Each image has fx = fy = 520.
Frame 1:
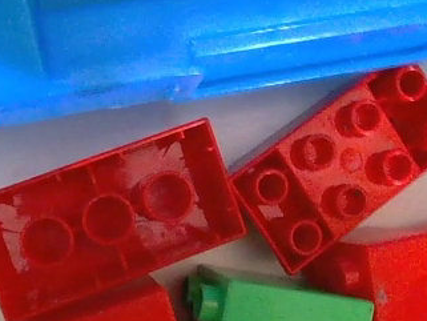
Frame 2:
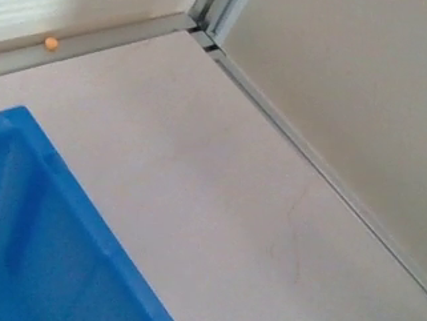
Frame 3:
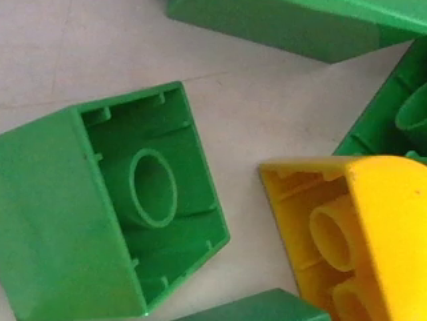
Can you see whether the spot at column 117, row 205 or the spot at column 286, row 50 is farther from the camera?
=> The spot at column 286, row 50
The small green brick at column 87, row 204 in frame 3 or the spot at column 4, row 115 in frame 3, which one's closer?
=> The small green brick at column 87, row 204 in frame 3
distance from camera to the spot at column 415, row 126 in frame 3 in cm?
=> 10.2 centimeters
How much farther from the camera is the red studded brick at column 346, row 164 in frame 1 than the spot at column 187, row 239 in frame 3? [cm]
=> 5.2 centimeters
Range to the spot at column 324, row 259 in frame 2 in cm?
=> 44.1 centimeters
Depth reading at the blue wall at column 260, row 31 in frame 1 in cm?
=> 10.4 centimeters
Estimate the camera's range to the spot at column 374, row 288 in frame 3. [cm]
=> 8.8 centimeters
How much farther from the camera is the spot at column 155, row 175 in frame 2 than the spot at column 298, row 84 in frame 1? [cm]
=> 25.1 centimeters
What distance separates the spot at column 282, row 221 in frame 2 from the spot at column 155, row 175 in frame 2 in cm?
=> 11.6 centimeters
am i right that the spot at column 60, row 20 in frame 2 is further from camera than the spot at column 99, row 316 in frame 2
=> Yes
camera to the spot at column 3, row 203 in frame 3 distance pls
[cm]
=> 7.9 centimeters
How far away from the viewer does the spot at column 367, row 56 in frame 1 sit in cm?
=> 14.0 centimeters
